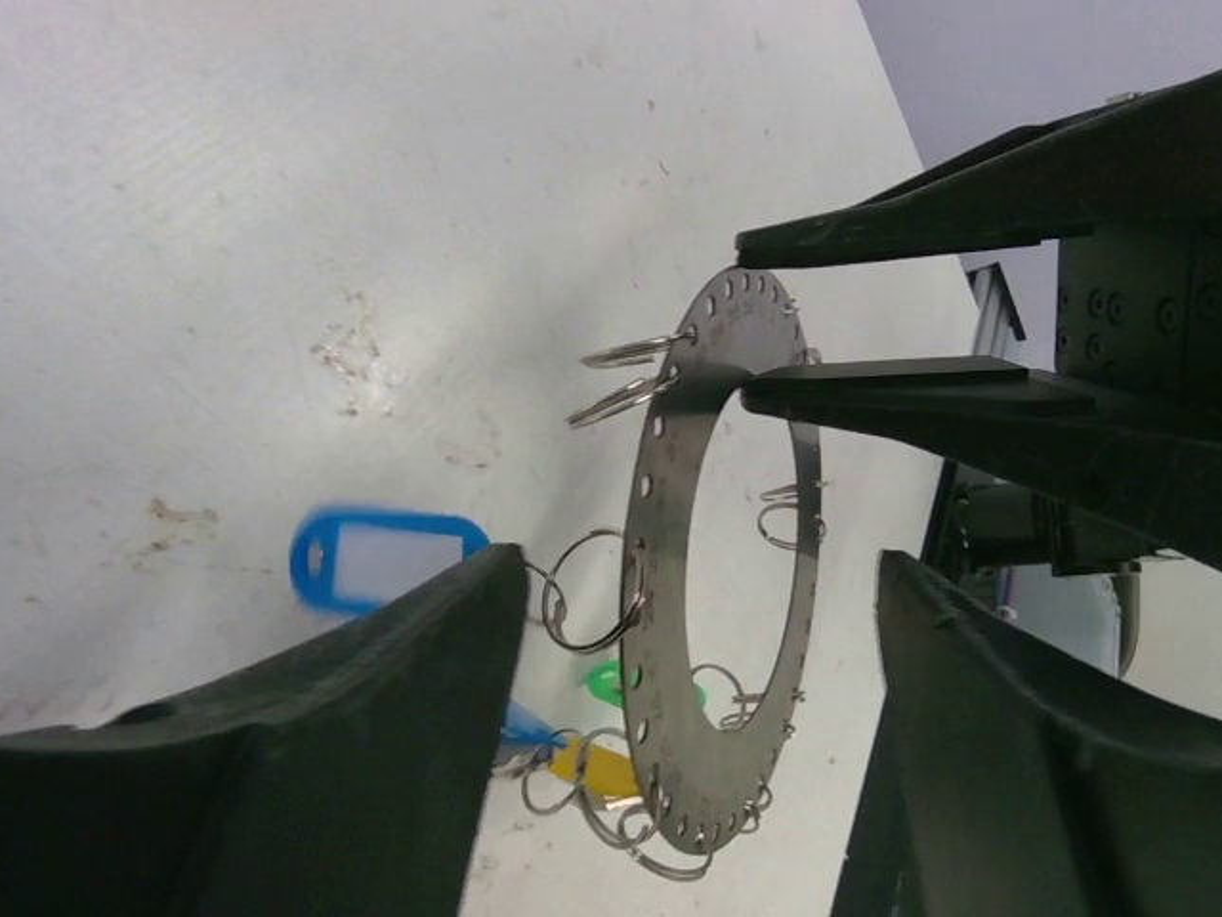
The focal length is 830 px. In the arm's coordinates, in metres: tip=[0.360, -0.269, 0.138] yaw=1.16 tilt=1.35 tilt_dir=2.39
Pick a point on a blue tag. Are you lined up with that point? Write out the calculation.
Blue tag: at (386, 560)
Spot straight below the gripper: (674, 565)
Error right in the picture: about 0.018 m (measured in the arm's xy plane; from this camera angle, the point appears left of the landing spot)
Error up in the picture: about 0.016 m
Picture right, in the arm's axes = (cos(yaw), sin(yaw)) = (cos(1.16), sin(1.16)) = (0.399, 0.917)
Picture up, in the arm's axes = (-sin(yaw), cos(yaw)) = (-0.917, 0.399)
Move = error right * picture right + error up * picture up = 0.018 * (0.399, 0.917) + 0.016 * (-0.917, 0.399) = (-0.007, 0.023) m
New position = tip + move = (0.360, -0.269) + (-0.007, 0.023) = (0.353, -0.246) m
Length of the move = sqrt((-0.007)^2 + 0.023^2) = 0.024 m
Lined up (within 0.02 m)? 0.024 >= 0.02, so no
